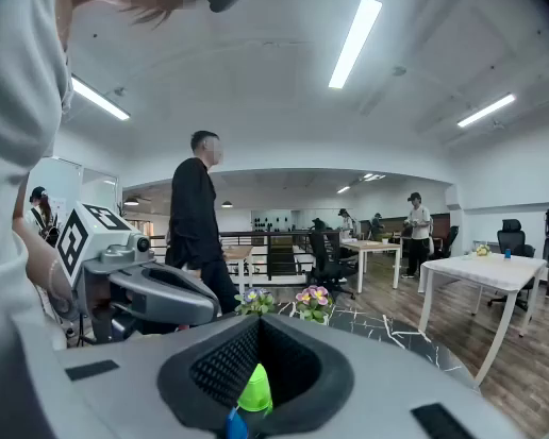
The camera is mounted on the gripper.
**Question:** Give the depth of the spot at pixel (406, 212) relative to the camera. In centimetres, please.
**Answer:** Somewhere near 421.7 cm.

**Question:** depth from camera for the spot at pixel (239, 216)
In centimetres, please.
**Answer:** The depth is 454.6 cm.

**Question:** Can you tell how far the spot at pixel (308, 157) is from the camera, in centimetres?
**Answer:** I'd say 270.0 cm.

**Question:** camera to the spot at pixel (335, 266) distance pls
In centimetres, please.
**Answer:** It's roughly 216.0 cm from the lens.

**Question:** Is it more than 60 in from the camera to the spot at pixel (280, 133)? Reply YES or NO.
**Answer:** YES

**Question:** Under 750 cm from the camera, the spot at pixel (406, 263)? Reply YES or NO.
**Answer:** YES

